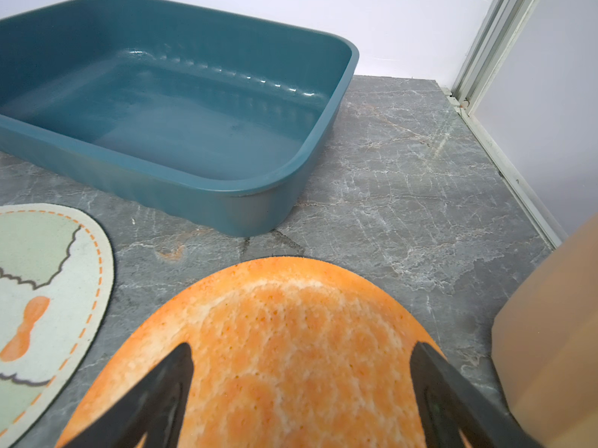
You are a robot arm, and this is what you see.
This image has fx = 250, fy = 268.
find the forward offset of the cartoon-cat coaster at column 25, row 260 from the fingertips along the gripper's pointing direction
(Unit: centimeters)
8.7 centimetres.

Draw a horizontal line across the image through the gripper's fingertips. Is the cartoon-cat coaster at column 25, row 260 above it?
Yes.

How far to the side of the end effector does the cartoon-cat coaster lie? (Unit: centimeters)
Approximately 19.9 centimetres left.

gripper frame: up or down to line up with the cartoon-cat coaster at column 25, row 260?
You'd move down.

